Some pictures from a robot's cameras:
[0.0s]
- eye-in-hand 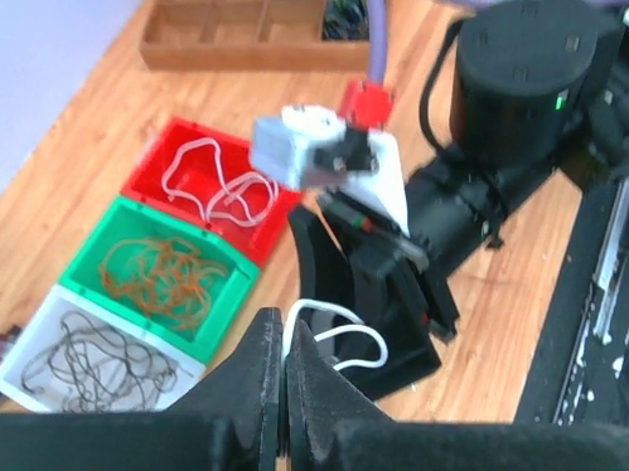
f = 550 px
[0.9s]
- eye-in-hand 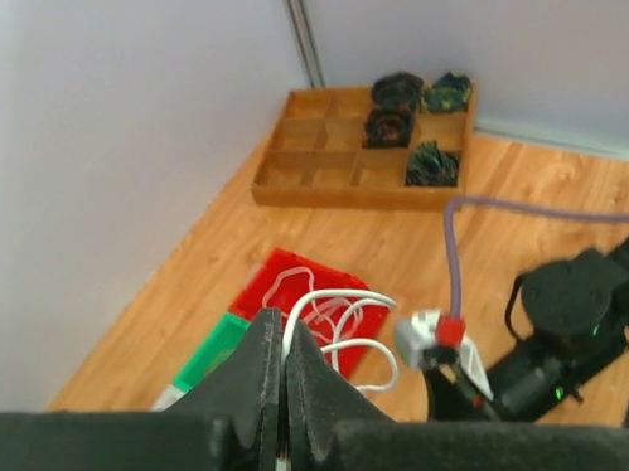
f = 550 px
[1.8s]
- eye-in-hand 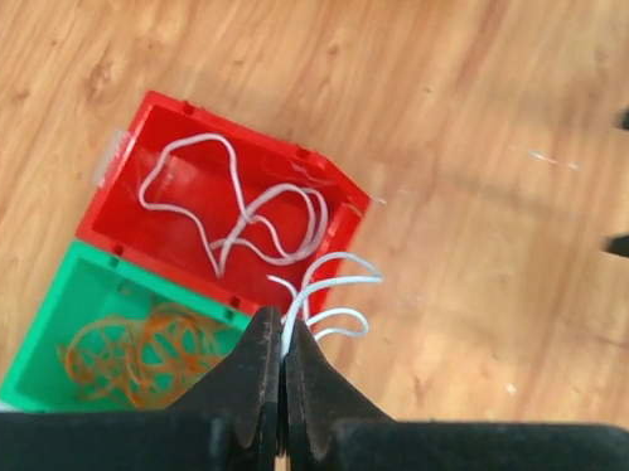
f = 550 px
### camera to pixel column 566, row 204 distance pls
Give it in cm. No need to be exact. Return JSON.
{"value_cm": 46}

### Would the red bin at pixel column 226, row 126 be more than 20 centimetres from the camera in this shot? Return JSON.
{"value": true}

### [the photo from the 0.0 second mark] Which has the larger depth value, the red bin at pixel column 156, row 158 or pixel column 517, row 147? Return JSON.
{"value": "red bin at pixel column 156, row 158"}

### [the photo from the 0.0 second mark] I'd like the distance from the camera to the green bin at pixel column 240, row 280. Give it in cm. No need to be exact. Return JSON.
{"value_cm": 59}

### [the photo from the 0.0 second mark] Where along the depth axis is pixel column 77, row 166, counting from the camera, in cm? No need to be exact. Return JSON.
{"value_cm": 74}

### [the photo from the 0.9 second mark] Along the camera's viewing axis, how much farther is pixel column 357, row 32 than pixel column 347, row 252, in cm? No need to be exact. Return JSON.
{"value_cm": 16}

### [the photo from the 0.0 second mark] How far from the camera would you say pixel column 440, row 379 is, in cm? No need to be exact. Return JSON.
{"value_cm": 56}

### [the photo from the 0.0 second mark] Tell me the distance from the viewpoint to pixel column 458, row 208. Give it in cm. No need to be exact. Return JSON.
{"value_cm": 29}

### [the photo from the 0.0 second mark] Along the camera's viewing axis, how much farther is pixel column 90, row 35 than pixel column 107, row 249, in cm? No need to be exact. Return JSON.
{"value_cm": 19}

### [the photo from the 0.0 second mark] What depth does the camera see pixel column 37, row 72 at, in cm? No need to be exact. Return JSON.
{"value_cm": 73}

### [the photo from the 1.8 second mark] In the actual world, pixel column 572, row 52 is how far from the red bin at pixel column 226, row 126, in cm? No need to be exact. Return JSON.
{"value_cm": 31}

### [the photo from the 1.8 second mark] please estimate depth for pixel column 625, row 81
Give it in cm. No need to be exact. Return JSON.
{"value_cm": 47}

